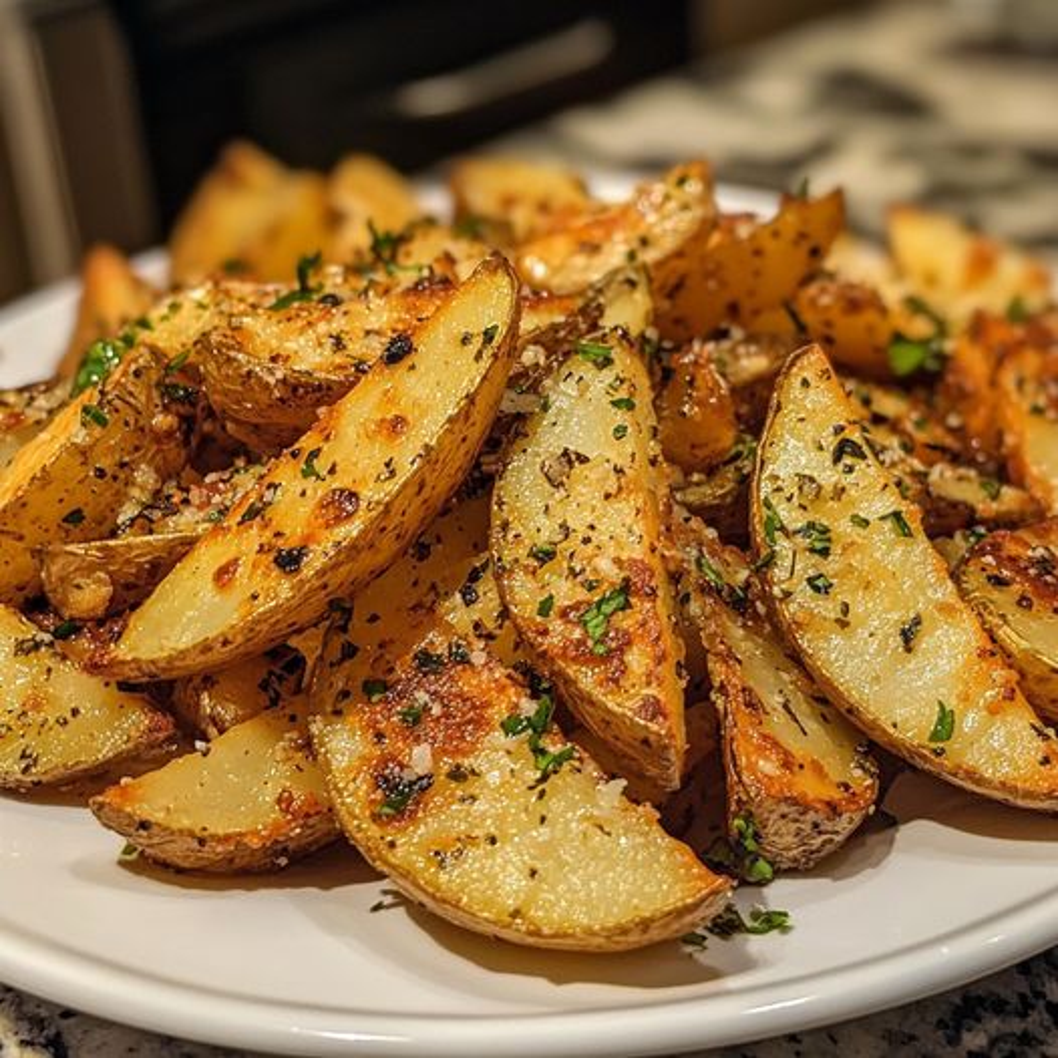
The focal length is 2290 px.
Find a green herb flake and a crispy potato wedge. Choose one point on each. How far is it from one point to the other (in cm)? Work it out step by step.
Green herb flake: at (602, 616), depth ≈ 38.9 cm
Crispy potato wedge: at (594, 558), depth ≈ 39.7 cm
Offset across the image ≈ 1.0 cm
Depth offset = 39.7 - 38.9 = 0.8 cm
Distance = √(offset across the image² + depth offset²) = √(1.0² + 0.8²) = 1.3 cm
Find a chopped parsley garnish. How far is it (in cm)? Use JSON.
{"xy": [538, 735], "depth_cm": 39.1}
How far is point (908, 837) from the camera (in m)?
0.409
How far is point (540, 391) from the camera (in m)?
0.422
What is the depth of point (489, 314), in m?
0.402
